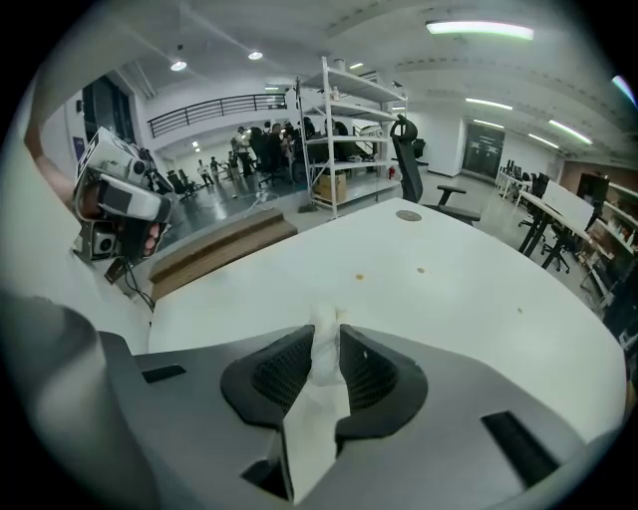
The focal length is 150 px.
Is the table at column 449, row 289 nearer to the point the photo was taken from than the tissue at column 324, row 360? nope
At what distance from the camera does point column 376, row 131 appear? 2052 millimeters
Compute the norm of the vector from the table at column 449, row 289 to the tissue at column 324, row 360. 170 millimeters
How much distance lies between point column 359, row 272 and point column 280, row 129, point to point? 3527 millimeters
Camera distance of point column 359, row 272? 195 millimeters
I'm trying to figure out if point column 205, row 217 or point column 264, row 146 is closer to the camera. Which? point column 205, row 217
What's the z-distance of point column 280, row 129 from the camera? 2465 millimeters
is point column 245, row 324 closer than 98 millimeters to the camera nope
